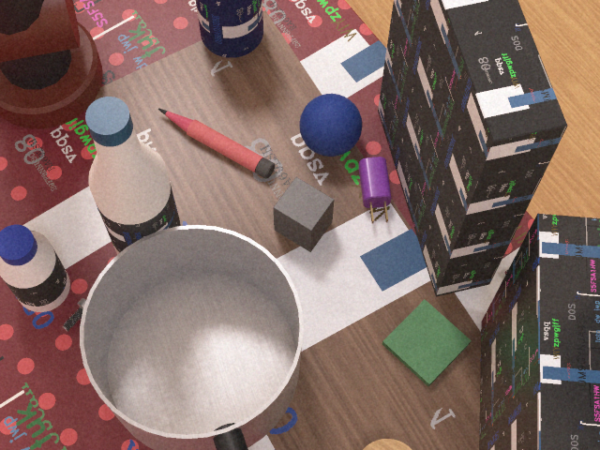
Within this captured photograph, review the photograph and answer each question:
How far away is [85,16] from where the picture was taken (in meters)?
1.01

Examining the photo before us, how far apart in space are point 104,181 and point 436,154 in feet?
0.82

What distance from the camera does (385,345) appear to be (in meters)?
0.87

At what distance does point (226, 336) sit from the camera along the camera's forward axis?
874 mm

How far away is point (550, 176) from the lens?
1615 mm

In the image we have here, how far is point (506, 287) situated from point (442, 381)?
5.05 inches

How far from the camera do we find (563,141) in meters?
1.64

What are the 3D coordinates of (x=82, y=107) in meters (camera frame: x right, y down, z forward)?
(-0.202, -0.109, 0.954)

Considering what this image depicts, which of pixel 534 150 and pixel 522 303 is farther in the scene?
pixel 522 303

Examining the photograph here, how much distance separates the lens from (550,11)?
1.74m

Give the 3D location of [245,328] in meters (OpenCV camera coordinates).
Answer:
(-0.047, 0.088, 0.877)

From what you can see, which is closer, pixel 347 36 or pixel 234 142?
pixel 234 142

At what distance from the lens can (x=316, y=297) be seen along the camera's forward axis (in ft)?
2.93

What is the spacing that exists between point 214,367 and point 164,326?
5.7 centimetres

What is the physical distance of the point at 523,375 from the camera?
0.68m

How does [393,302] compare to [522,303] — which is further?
[393,302]

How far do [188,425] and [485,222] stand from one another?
0.965 ft
